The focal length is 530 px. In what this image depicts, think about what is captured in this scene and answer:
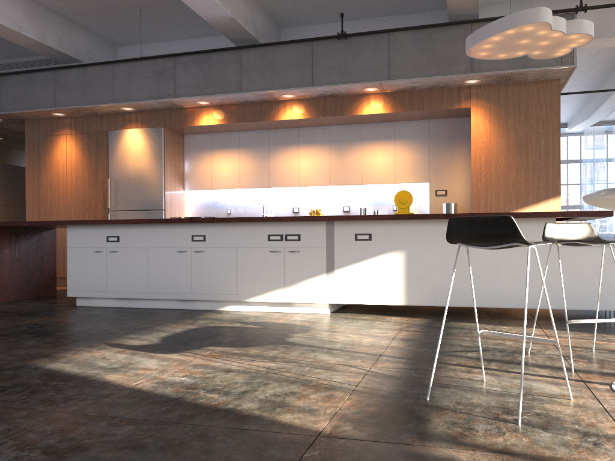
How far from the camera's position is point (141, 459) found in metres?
1.77

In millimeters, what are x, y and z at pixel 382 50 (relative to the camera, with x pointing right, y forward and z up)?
(660, 6676, 2412)

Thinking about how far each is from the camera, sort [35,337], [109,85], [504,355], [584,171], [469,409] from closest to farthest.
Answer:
[469,409], [504,355], [35,337], [109,85], [584,171]

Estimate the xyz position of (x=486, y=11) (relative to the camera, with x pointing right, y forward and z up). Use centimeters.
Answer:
(216, 736, 320)

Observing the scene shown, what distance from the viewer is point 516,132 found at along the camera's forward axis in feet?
22.1

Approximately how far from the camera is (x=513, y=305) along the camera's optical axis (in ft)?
15.6

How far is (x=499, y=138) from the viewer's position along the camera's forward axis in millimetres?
6786

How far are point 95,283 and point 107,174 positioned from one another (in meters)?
2.97

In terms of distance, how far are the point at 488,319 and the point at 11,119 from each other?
805 centimetres

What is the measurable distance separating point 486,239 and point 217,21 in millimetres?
5568

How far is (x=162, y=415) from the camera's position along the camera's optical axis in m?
2.22

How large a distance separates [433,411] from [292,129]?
21.0 ft

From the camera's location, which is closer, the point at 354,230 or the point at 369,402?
the point at 369,402

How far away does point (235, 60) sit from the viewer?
7.19 metres

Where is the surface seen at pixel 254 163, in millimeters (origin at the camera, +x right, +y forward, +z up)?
(-1166, 8235, 1217)

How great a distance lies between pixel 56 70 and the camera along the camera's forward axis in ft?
26.0

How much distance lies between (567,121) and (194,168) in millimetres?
10928

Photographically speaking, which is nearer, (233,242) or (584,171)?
(233,242)

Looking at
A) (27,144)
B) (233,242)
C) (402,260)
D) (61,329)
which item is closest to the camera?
(61,329)

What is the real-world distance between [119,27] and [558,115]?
6409 millimetres

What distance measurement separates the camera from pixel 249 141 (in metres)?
8.26

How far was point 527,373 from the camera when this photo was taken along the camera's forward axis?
2868 millimetres

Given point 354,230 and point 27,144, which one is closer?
point 354,230
